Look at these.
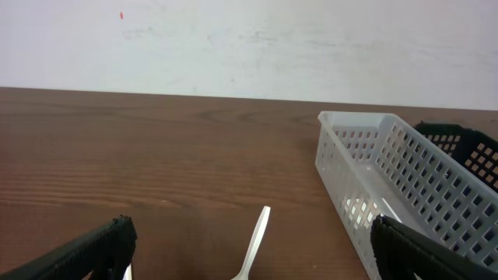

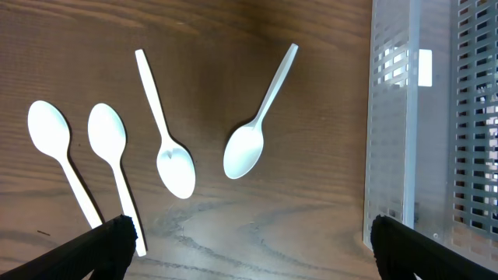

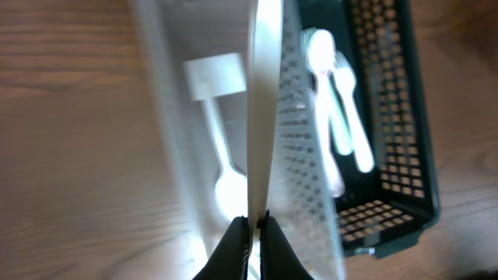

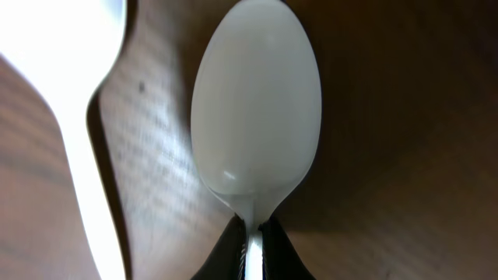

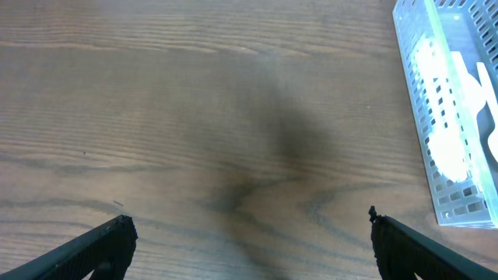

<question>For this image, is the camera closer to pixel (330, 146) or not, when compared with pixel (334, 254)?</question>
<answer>No.</answer>
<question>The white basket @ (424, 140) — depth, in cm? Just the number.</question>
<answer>28.9</answer>
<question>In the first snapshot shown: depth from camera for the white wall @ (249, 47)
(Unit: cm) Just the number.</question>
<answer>55.1</answer>
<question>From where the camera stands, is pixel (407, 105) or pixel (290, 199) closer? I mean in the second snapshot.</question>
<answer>pixel (407, 105)</answer>
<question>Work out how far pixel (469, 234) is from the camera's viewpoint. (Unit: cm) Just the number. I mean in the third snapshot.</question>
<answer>38.7</answer>
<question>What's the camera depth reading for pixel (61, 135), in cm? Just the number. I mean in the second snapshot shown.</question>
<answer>26.7</answer>
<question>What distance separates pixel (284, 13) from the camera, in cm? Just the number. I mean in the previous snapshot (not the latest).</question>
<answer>6.1</answer>
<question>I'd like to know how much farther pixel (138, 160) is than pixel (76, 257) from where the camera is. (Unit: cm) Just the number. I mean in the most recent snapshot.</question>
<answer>24.7</answer>
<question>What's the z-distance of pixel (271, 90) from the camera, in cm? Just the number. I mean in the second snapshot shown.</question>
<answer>28.9</answer>
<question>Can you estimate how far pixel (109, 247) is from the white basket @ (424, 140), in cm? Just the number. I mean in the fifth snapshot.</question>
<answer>32.4</answer>
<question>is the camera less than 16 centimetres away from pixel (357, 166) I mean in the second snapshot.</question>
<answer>No.</answer>
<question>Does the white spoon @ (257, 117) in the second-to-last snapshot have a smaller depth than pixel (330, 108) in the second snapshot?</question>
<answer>Yes.</answer>
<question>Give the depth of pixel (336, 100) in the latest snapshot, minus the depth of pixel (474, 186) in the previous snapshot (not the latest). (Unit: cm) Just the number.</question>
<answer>24.3</answer>
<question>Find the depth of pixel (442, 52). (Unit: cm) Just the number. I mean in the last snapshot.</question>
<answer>24.8</answer>
